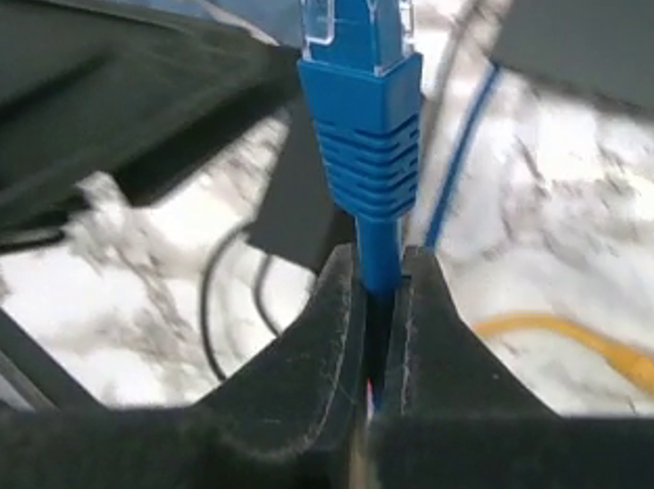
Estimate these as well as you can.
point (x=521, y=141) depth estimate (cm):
37.9
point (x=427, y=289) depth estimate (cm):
12.0
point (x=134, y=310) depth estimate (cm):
56.6
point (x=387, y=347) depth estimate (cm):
10.2
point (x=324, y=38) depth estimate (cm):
9.5
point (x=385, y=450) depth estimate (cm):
3.5
